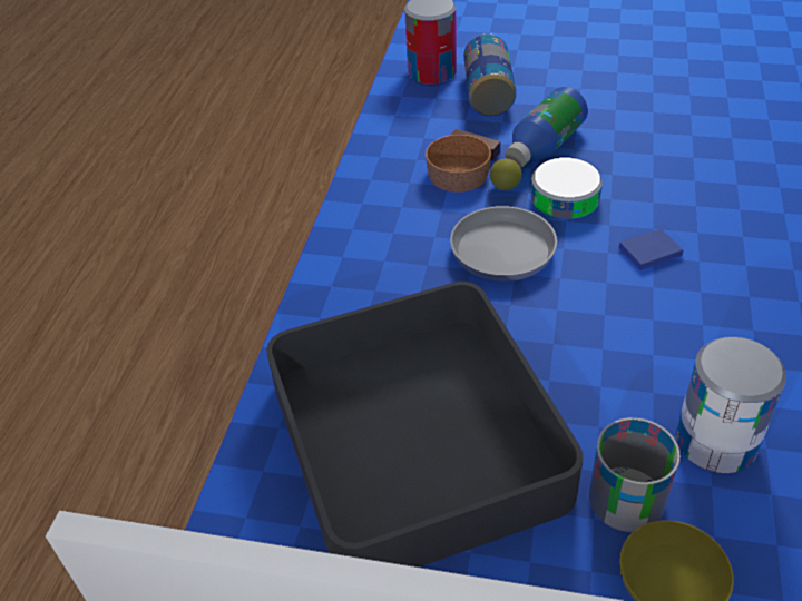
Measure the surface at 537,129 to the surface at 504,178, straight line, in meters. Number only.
0.08
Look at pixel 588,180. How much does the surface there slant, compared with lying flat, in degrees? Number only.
0
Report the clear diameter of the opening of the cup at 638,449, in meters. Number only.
0.06
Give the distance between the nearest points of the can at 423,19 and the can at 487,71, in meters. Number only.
0.01
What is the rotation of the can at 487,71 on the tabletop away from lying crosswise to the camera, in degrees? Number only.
89
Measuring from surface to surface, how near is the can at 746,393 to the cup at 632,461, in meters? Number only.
0.04
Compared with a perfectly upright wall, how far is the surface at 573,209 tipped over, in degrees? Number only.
0
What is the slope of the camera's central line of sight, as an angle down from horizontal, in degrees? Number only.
44
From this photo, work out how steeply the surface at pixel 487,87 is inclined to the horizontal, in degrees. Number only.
90
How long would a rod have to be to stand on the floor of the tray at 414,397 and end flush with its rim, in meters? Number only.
0.06
